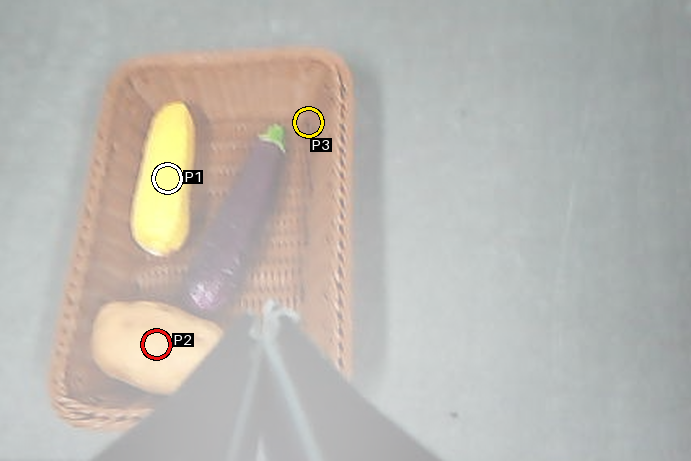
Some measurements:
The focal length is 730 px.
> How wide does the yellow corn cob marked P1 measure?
0.042 m
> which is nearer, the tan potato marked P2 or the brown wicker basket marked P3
The tan potato
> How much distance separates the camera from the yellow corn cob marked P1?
0.541 m
